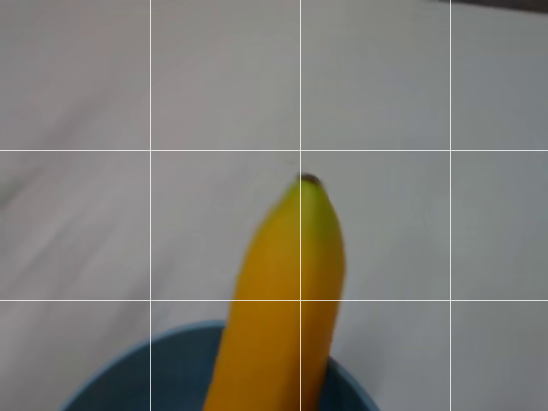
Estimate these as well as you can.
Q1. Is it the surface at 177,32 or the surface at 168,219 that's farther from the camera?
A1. The surface at 177,32

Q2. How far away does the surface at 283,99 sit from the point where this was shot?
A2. About 15.4 inches

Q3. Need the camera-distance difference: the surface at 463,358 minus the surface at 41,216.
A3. About -4.7 inches

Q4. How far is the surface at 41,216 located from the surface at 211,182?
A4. About 5.0 inches

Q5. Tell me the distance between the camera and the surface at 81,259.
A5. About 13.5 inches

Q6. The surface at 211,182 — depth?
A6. About 14.1 inches

